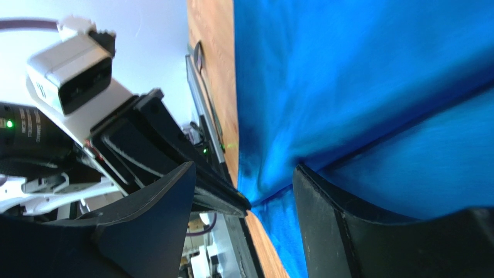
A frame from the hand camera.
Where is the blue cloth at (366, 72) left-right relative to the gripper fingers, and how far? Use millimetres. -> 51 mm right
